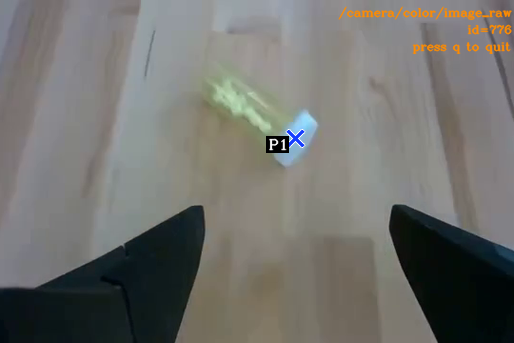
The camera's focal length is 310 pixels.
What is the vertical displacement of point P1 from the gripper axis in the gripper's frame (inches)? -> Up: 0.6 in
